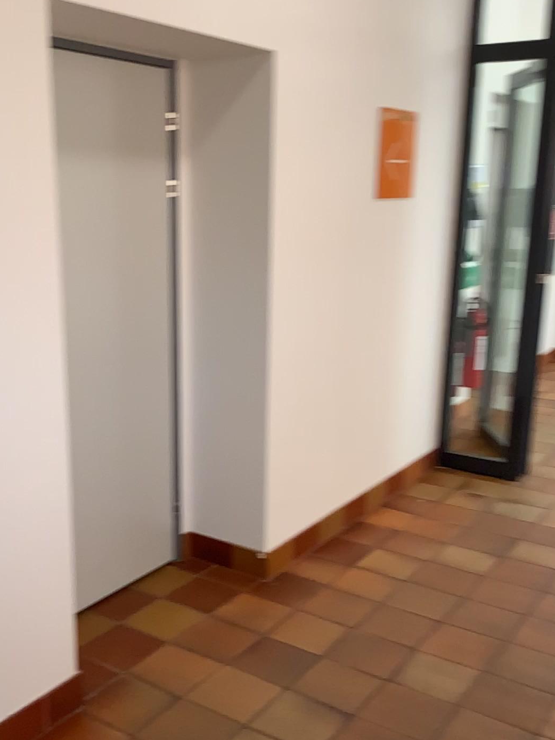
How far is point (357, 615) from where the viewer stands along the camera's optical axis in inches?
130

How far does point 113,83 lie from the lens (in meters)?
3.06

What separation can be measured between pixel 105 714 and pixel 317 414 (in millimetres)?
1672

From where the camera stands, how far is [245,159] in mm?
3315

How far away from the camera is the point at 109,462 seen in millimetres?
3308

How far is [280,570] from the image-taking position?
3.66m

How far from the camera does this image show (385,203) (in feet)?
13.5

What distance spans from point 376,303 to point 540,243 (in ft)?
3.92

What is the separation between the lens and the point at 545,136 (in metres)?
4.68

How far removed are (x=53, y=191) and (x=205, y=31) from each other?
0.71m

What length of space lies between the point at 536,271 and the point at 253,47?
2407 millimetres

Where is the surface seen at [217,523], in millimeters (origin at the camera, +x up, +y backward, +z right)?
(-674, -3695, -265)

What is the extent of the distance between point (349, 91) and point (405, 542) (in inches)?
80.7

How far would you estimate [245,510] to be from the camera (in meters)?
3.62

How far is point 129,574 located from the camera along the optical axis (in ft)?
11.4

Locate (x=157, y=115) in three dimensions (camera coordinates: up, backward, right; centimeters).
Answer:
(98, -331, -47)

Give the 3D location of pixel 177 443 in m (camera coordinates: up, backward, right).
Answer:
(-0.32, -3.71, -0.44)

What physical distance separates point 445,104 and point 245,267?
5.97 ft
